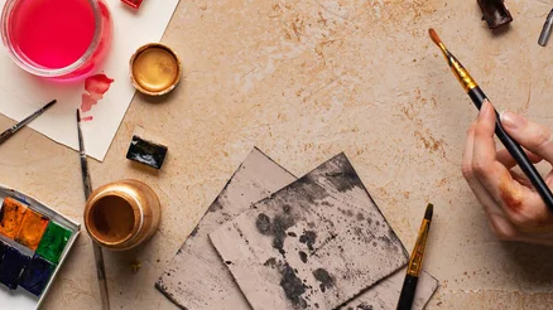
How about the brown paint jar @ 121,214, does it exceed 3 cm across? Write 1 for yes and 0 for no. -> 1
Could you estimate how far the paintbrush @ 515,150 is from the camera? Answer in a sentence. -> It's about 63.7 cm away.
Please determine how far apart the brown paint jar @ 121,214 and the paintbrush @ 515,150 are. Answer in a sentence. -> They're about 25.9 cm apart.
